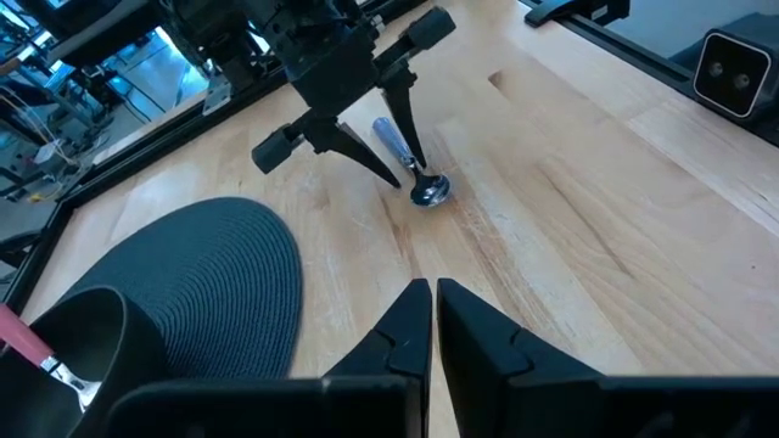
Input: Do you know how far the fingertips are from the black bowl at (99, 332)? A rough figure will do.
Output: 0.32 metres
Input: From the fingertips, how would one move along the gripper's axes to arrive at the pink utensil? A rough figure will do.
Output: 0.29 metres left, then 0.12 metres down, then 0.15 metres forward
